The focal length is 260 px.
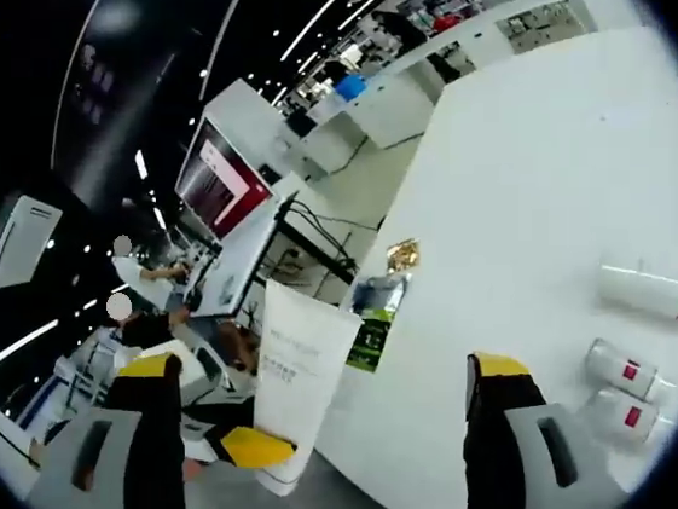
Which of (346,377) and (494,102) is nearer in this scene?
(346,377)

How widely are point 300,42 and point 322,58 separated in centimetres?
60.1

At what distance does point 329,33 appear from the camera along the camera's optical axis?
3.92 m

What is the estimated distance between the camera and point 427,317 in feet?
1.03

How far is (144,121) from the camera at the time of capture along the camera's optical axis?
2414 mm

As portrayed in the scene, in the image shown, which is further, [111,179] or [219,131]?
[111,179]

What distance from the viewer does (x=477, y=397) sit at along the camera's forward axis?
0.220 feet

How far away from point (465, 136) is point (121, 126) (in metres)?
3.64

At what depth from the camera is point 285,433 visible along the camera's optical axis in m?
0.13

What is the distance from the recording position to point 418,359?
283 millimetres

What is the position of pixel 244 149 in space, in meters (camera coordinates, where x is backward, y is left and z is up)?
(-3.800, 1.551, 1.751)

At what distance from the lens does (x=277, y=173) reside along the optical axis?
13.531ft

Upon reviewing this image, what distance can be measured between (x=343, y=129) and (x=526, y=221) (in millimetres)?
3593

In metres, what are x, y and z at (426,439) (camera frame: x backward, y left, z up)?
(-0.205, -0.094, -0.193)

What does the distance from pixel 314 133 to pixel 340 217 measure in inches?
57.26

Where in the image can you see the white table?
(514, 167)

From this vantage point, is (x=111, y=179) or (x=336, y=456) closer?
(x=336, y=456)

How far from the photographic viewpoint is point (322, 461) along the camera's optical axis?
26.2 centimetres
